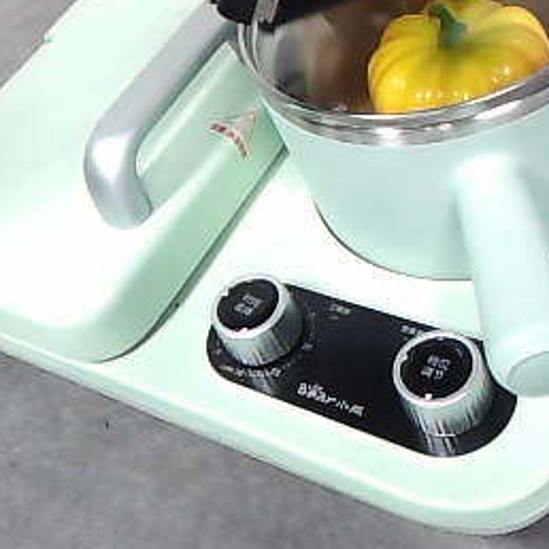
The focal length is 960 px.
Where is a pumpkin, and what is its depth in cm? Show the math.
Position in the image: (447, 54)
Endpoints: (368, 69), (543, 30)
Apparent size = √((543 - 368)² + (69 - 30)²) = 179 px
Real size ≈ 7.4 cm
Depth = focal length · real size / apparent size = 960 · 7.4 / 179 = 39.7 cm
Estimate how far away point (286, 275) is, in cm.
41.5
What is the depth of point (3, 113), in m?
0.494
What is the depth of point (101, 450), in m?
0.451
